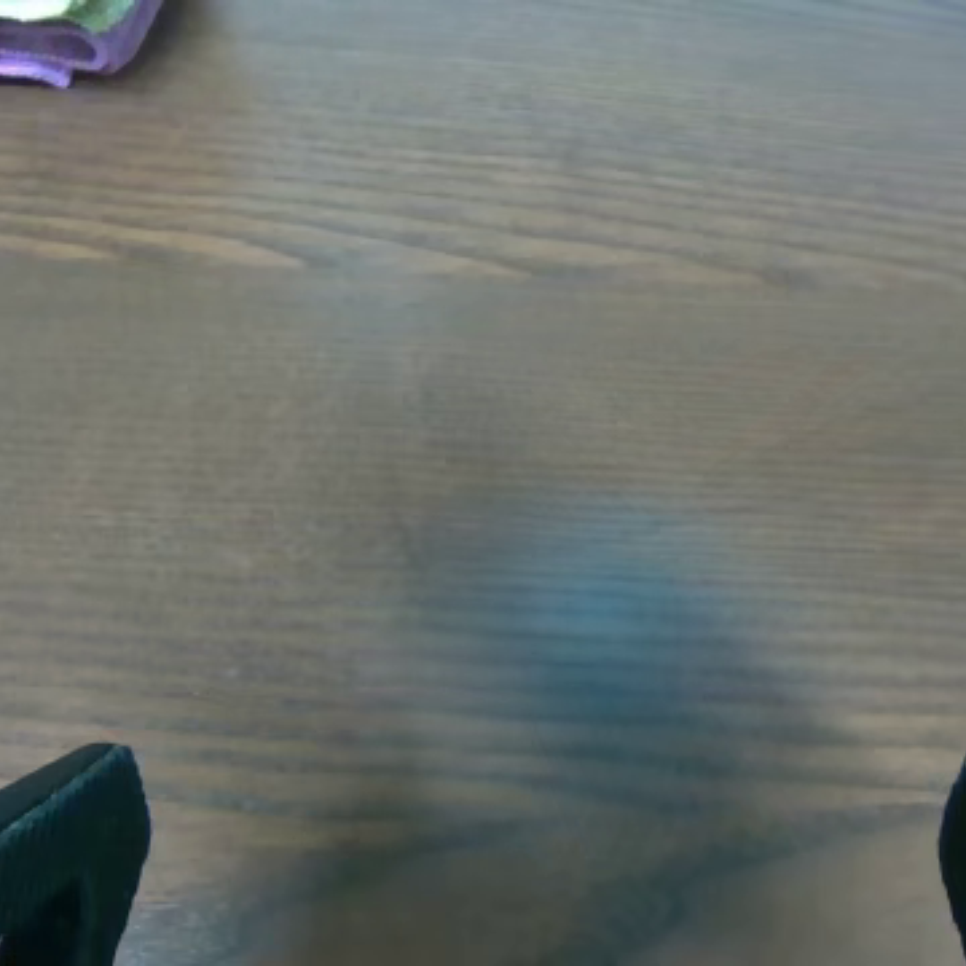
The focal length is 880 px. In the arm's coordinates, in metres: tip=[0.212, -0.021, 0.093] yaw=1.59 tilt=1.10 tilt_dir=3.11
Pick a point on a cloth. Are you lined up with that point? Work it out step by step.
Cloth: at (44, 52)
Where the gripper would land, going straight down: (479, 950)
Offset right in the picture ~ -0.180 m
Offset up in the picture ~ 0.292 m
Picture right, in the arm's axes = (cos(yaw), sin(yaw)) = (cos(1.59), sin(1.59)) = (-0.019, 1.000)
Picture up, in the arm's axes = (-sin(yaw), cos(yaw)) = (-1.000, -0.019)
Move = offset right * picture right + offset up * picture up = -0.180 * (-0.019, 1.000) + 0.292 * (-1.000, -0.019) = (-0.289, -0.186) m
Goal = tip + move = (0.212, -0.021) + (-0.289, -0.186) = (-0.077, -0.207) m
Distance to move = sqrt((-0.289)**2 + (-0.186)**2) = 0.344 m
Lined up (within 0.02 m)? 0.344 >= 0.02, so no
